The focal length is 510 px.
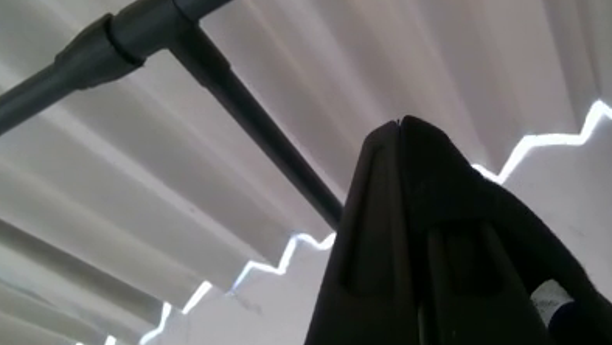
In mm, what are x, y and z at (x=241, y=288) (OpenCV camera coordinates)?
(-192, 356, 1594)

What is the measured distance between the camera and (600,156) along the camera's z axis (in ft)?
4.119

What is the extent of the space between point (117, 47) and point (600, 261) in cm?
120.7

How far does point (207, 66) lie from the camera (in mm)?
351

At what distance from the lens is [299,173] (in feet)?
1.368

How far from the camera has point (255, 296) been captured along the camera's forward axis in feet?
5.145

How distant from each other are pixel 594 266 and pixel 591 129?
0.373m

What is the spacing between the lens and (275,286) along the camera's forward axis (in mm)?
1546

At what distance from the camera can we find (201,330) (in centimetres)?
160.9

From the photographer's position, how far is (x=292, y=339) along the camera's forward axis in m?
1.440

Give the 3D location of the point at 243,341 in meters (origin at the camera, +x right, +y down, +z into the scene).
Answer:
(-0.178, 0.494, 1.521)

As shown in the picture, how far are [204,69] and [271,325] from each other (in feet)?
4.122

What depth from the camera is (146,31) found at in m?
0.324

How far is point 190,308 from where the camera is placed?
1.663 m

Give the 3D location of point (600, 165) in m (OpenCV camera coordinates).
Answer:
(0.770, -0.016, 1.247)
